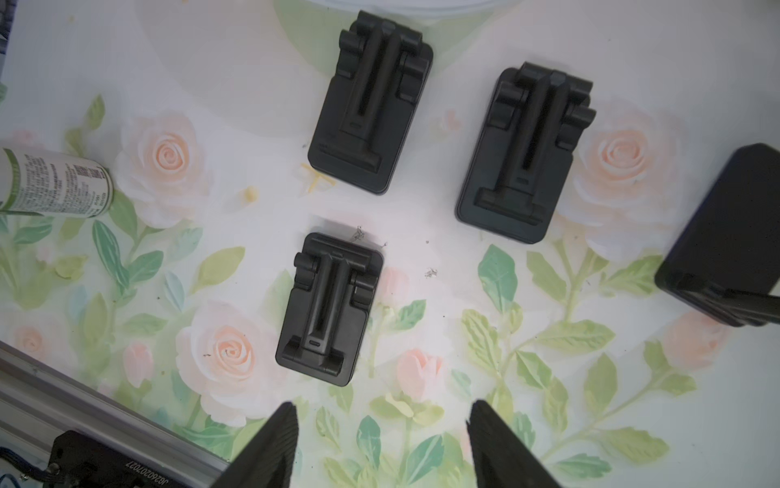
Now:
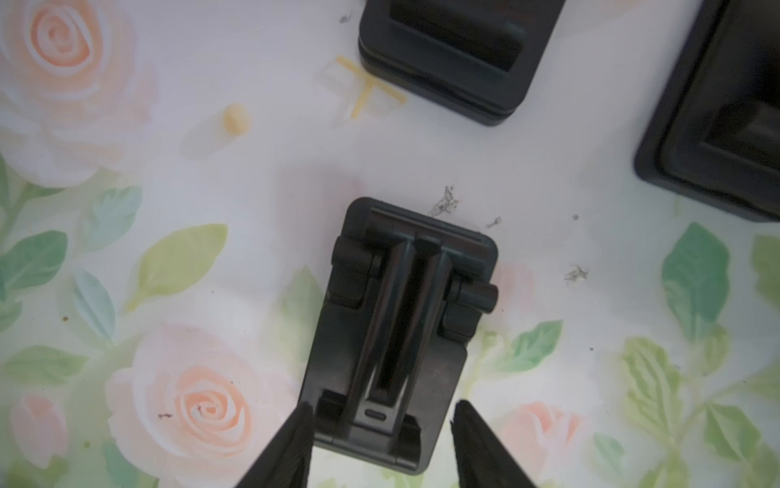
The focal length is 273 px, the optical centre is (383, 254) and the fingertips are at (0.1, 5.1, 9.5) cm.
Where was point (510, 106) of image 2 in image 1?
[381, 189]
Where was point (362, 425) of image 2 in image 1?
[307, 348]
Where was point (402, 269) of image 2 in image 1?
[324, 267]
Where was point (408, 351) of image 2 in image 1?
[329, 310]
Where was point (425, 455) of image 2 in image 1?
[345, 372]
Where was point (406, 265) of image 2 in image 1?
[327, 266]
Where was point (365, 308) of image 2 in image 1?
[310, 288]
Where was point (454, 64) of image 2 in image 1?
[350, 171]
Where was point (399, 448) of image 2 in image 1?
[327, 363]
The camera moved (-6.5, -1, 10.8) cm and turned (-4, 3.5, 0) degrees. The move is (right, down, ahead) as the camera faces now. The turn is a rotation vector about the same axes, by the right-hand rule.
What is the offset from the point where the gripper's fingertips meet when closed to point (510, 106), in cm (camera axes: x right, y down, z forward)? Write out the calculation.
Match in image 1: (381, 189)
Lens distortion: small
Corrected for the turn = (381, 189) rotated by (4, -3.5, 0) degrees = (364, 168)
Shift in x = 364 - 510 = -146 px
Pixels from centre = 364 - 383 = -19 px
Depth = (focal length * move right - pixels from centre * move ahead) / shift = (273 * (-6.5) - (-19) * 10.8) / (-146) = (-1774.5 - (-205.2)) / (-146) = -1569.3 / (-146) = 10.7 cm
Right of the camera: about 5.0 cm
Down from the camera: about -5.4 cm
Offset = (right, down, depth) - fingertips = (5.0, -5.4, 10.7) - (0.1, 5.1, 9.5) = (4.9, -10.5, 1.2) cm
Between the fingers? no
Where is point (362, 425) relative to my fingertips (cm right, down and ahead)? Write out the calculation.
Match in image 1: (307, 348)
Lens distortion: small
Corrected for the turn = (307, 348) rotated by (4, -3.5, 0) degrees = (291, 329)
Shift in y = 329 - 425 = -96 px
Pixels from centre = 329 - 254 = 75 px
Depth = (focal length * move down - pixels from centre * move ahead) / shift = (273 * (-1) - 75 * 10.8) / (-96) = (-273 - 810) / (-96) = -1083 / (-96) = 11.3 cm
Right of the camera: about -0.9 cm
Down from the camera: about 6.6 cm
Offset = (right, down, depth) - fingertips = (-0.9, 6.6, 11.3) - (0.1, 5.1, 9.5) = (-1.0, 1.5, 1.8) cm
Between the fingers? no
